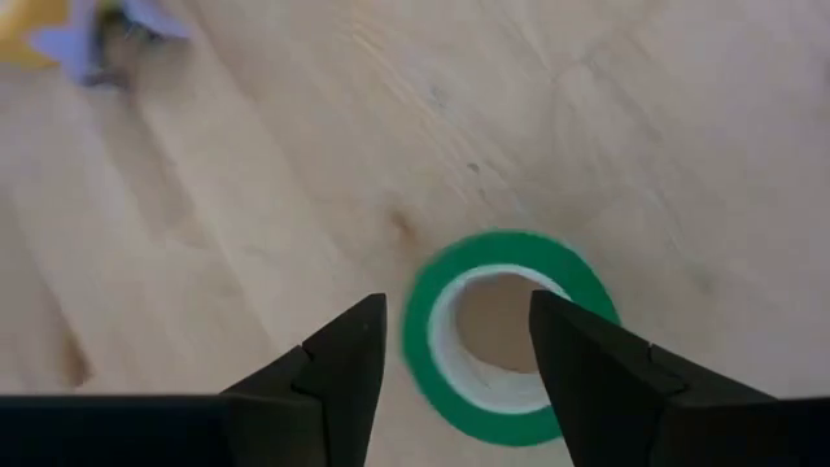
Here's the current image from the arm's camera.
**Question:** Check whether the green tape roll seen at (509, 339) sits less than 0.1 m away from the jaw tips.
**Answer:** yes

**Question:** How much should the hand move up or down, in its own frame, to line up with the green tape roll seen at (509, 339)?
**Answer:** 0.027 m down

